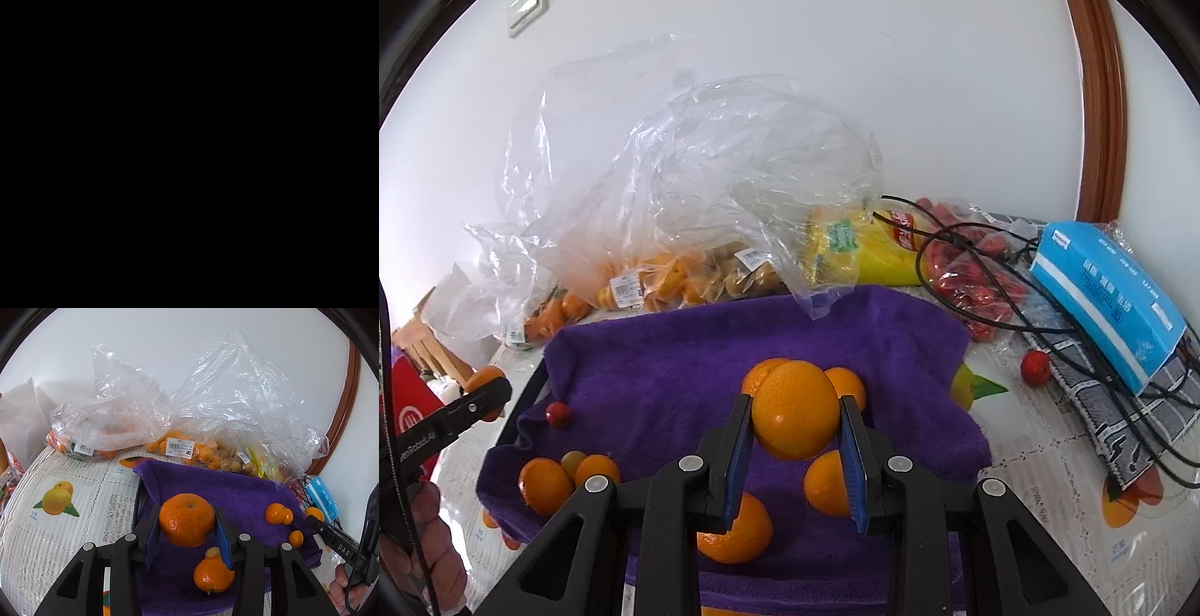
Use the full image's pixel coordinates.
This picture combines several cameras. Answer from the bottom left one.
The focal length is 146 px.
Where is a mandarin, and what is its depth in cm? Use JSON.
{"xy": [187, 519], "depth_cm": 9.3}
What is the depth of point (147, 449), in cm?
29.9
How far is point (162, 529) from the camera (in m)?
0.097
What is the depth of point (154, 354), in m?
0.253
